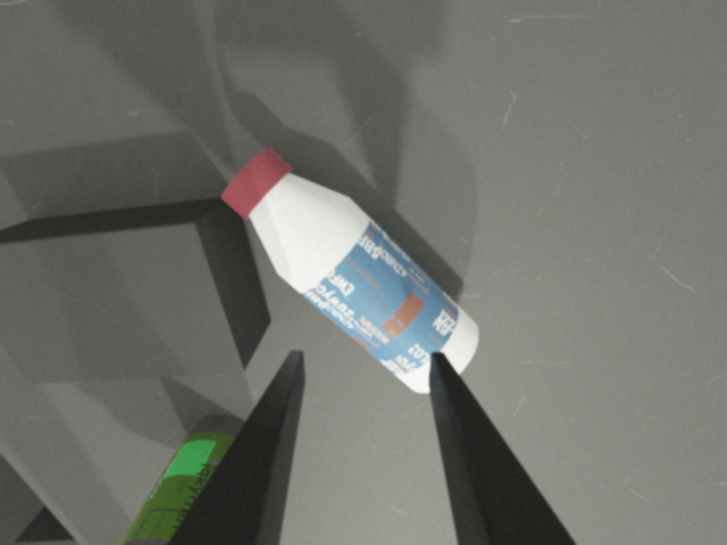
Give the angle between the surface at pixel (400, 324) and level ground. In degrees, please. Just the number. 16
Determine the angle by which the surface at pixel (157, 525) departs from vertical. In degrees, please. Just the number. 0
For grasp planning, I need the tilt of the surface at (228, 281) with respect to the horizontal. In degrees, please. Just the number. 90
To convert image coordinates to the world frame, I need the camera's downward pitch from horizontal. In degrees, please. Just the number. 64
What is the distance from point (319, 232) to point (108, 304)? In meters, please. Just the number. 0.10
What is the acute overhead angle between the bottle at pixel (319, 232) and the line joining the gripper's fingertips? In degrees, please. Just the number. 44
